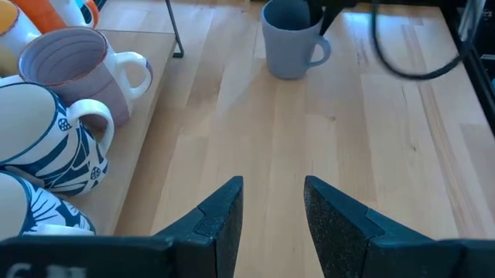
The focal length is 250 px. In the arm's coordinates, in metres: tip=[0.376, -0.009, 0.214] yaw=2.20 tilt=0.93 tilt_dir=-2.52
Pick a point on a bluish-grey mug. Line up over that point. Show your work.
Bluish-grey mug: pixel (290, 38)
Spot straight below the gripper: (258, 259)
Gap right in the image ≈ 0.048 m
Gap up in the image ≈ 0.270 m
Image right, in the arm's axes = (cos(yaw), sin(yaw)) = (cos(2.20), sin(2.20)) = (-0.589, 0.808)
Image up, in the arm's axes = (-sin(yaw), cos(yaw)) = (-0.808, -0.589)
Move = gap right * image right + gap up * image up = 0.048 * (-0.589, 0.808) + 0.270 * (-0.808, -0.589) = (-0.246, -0.120) m
New position = tip + move = (0.376, -0.009) + (-0.246, -0.120) = (0.130, -0.129) m
Distance to move = sqrt((-0.246)^2 + (-0.120)^2) = 0.274 m
Lined up to begin with (within 0.02 m)? 0.274 >= 0.02, so no
